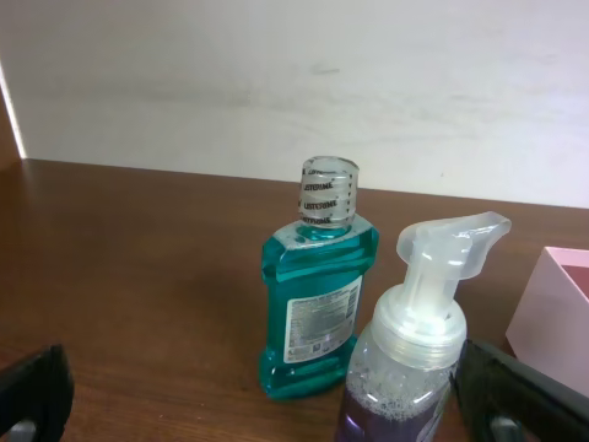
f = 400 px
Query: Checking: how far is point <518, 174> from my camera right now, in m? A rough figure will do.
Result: 0.60m.
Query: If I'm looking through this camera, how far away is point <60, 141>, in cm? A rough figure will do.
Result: 65cm.
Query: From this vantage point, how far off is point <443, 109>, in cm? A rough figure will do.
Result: 57cm.
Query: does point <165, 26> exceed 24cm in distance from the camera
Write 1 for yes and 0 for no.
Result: 1
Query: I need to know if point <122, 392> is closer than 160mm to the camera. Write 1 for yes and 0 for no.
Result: 0
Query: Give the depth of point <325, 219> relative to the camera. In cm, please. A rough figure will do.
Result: 22cm.
